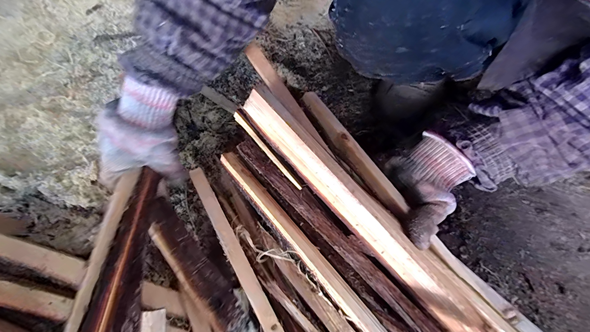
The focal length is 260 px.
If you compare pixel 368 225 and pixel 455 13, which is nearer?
pixel 455 13

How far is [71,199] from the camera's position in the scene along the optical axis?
0.367 meters

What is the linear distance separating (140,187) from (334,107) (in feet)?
0.994

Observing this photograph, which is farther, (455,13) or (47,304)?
(47,304)

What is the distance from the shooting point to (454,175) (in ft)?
0.930

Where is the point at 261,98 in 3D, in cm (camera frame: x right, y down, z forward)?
(-3.4, -6.9, 26.7)

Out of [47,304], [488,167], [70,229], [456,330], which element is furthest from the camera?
[70,229]

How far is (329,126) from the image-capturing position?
31.6cm

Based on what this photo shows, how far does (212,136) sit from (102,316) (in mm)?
253

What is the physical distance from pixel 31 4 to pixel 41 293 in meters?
0.556

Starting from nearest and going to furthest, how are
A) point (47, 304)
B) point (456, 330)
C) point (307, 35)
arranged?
point (456, 330) → point (47, 304) → point (307, 35)

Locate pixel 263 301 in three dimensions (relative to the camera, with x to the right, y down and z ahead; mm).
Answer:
(-33, 140, 273)

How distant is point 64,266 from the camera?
1.034ft

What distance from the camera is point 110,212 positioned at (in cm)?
30.1

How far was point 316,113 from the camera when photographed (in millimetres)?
321

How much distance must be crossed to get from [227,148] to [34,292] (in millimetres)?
280

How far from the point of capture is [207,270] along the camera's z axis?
283mm

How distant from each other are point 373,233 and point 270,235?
115mm

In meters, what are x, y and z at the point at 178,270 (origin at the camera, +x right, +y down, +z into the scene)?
(-0.122, 0.110, 0.279)

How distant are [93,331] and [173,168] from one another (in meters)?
0.170

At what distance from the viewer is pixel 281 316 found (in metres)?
0.268

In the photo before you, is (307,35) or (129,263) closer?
(129,263)

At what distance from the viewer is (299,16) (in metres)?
0.515
